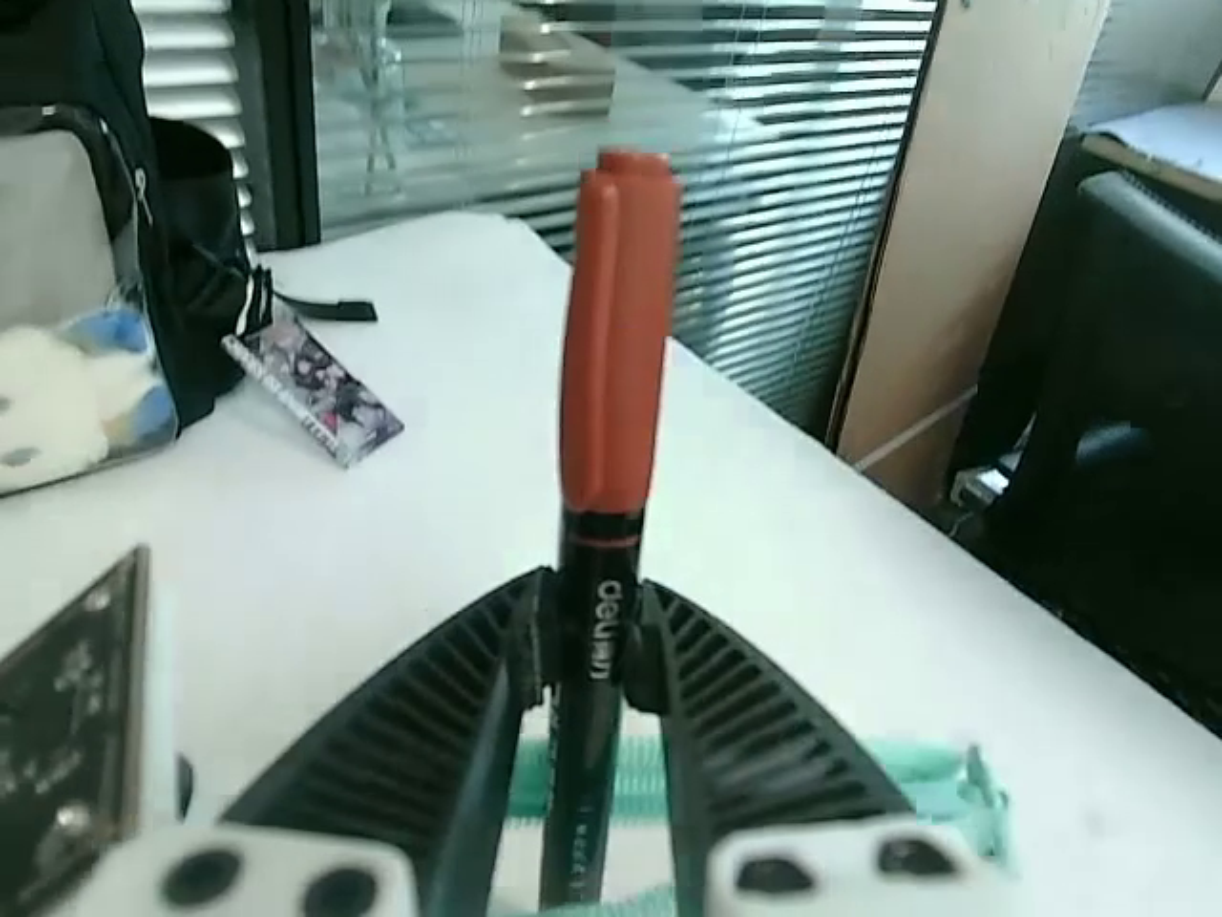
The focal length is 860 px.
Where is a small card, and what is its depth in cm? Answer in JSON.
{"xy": [314, 394], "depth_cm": 47.2}
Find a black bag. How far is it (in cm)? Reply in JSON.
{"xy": [191, 190], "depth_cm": 41.8}
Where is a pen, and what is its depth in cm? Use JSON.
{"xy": [610, 459], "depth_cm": 12.1}
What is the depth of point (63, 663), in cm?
9.0
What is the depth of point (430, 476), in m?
0.475
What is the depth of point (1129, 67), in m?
1.323
